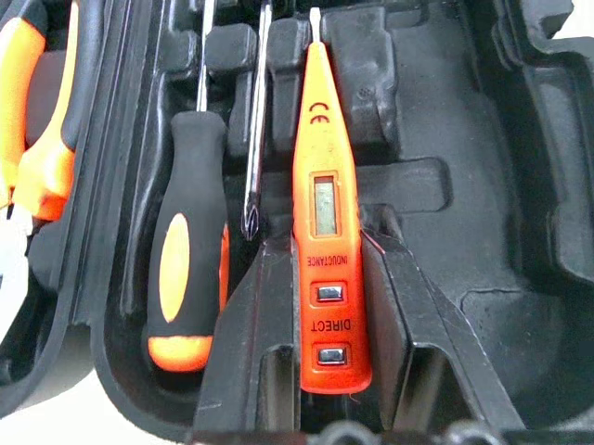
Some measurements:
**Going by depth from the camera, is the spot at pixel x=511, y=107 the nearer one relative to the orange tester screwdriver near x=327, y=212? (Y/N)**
N

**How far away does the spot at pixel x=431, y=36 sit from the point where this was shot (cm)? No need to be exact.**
approx. 13 cm

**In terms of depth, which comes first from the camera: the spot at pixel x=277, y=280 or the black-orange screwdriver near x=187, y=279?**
the spot at pixel x=277, y=280

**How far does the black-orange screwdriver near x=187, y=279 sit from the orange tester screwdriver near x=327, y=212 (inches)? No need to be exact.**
approx. 2 in

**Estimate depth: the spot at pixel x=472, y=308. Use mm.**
approx. 105 mm

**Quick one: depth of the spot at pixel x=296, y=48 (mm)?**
approx. 119 mm

